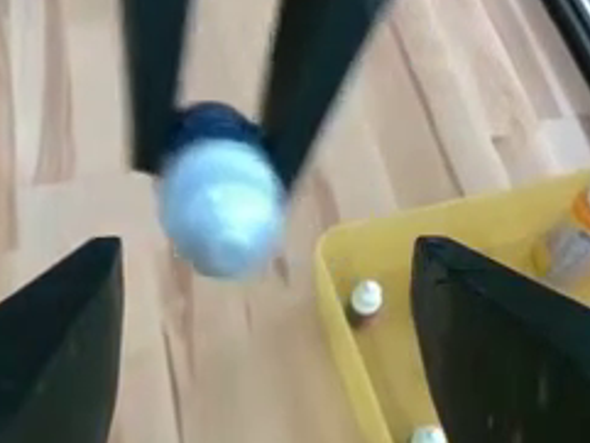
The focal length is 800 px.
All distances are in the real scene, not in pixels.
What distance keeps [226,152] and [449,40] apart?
0.578 meters

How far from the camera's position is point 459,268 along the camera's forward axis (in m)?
0.101

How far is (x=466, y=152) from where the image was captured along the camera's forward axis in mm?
609

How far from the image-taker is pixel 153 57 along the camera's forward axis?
12.8 centimetres

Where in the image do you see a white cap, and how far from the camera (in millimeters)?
(219, 199), 109 millimeters

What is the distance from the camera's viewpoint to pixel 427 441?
0.461 metres

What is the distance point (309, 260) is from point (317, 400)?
0.308 ft

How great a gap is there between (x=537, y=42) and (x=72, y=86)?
382 mm

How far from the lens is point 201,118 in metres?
0.130

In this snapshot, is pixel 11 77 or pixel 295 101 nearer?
pixel 295 101

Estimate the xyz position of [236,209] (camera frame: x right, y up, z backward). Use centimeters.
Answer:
(-0.8, 0.2, -11.0)

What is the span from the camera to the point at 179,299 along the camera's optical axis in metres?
0.522

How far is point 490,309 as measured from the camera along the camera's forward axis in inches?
3.59

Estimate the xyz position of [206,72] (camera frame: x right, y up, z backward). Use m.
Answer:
(-0.070, 0.118, -0.617)

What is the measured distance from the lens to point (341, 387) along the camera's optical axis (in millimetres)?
510

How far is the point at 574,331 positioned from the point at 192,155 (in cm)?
5.9

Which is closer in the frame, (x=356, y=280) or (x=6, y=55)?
(x=356, y=280)

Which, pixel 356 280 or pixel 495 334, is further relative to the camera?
pixel 356 280
